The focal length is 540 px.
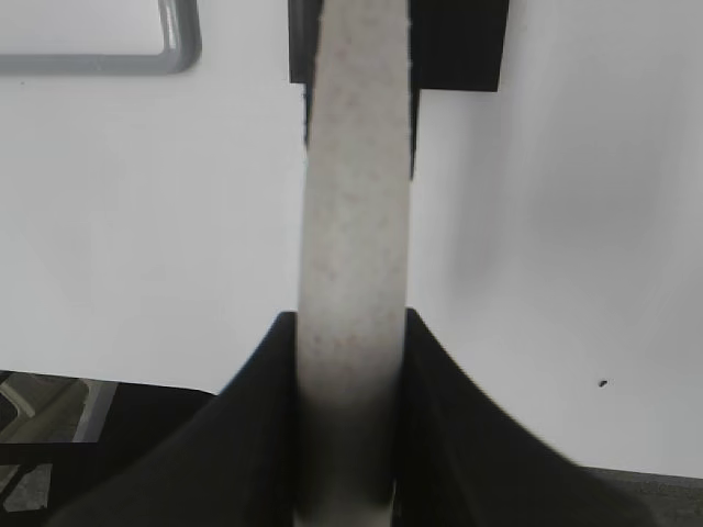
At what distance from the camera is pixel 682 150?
0.664ft

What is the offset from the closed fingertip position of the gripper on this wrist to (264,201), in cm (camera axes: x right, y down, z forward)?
(-3.7, -4.4, 11.1)

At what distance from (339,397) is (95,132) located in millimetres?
192

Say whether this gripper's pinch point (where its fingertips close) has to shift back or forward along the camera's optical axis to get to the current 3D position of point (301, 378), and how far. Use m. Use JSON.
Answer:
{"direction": "back", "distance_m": 0.033}

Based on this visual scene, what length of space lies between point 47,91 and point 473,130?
6.78 inches

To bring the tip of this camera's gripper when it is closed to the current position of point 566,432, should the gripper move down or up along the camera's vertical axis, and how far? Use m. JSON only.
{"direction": "down", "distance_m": 0.068}

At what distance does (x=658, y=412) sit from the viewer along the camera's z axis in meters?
0.26

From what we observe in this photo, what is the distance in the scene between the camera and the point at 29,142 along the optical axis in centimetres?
23.2

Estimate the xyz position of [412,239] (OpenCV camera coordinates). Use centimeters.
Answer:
(2.5, -0.2, 23.3)

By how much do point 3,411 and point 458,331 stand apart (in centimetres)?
125.8

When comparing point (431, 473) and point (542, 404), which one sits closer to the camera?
point (431, 473)

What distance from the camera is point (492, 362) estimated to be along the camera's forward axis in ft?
0.84

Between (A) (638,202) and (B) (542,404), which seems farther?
(B) (542,404)

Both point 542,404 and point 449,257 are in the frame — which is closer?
point 449,257

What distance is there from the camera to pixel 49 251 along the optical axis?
10.11 inches

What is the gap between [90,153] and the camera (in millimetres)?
231

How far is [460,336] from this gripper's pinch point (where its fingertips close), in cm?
14.1

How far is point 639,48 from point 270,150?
140 mm

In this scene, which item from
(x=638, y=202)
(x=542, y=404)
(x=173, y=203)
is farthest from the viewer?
(x=542, y=404)

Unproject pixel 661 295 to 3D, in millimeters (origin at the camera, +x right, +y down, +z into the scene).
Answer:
(130, 22, 230)

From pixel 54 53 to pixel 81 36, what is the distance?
1.4 centimetres

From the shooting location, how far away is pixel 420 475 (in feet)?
0.27

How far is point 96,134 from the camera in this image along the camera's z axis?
0.23 metres

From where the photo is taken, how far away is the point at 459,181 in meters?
0.22

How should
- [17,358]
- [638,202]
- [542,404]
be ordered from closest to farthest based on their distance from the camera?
1. [638,202]
2. [542,404]
3. [17,358]

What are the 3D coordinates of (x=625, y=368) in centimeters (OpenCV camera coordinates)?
(12.4, 5.7, 24.9)

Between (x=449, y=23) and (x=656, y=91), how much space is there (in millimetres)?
78
